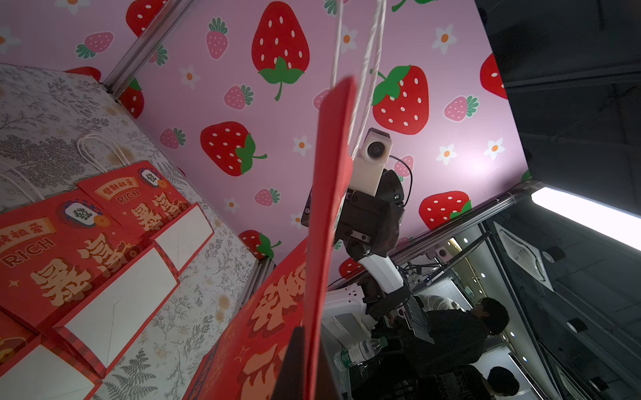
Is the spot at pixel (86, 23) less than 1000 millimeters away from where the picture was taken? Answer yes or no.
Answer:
Yes.
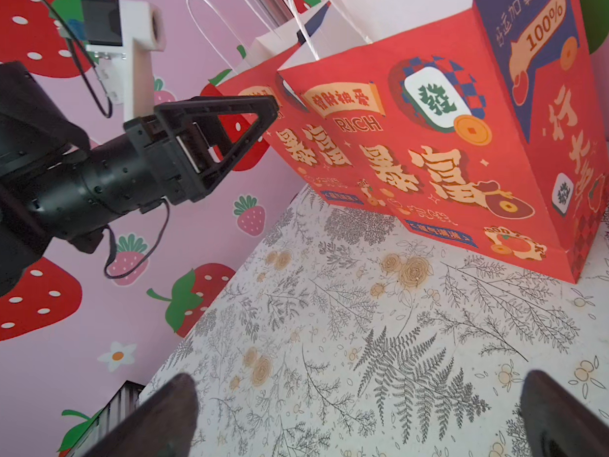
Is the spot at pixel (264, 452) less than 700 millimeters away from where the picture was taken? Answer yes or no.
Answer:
Yes.
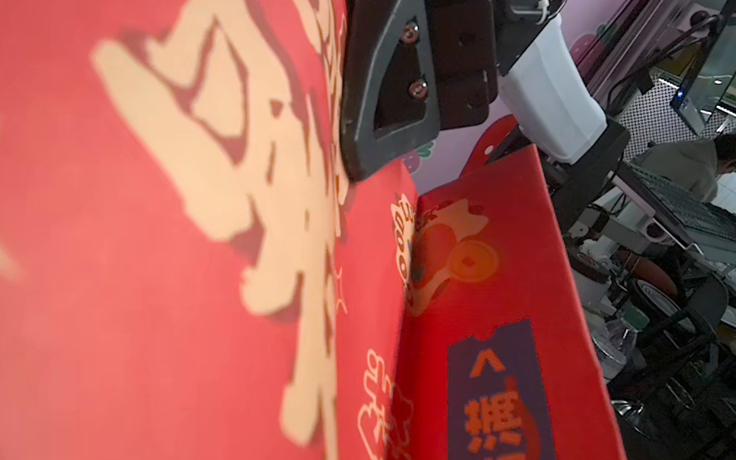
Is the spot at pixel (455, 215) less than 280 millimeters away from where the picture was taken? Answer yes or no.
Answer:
Yes.
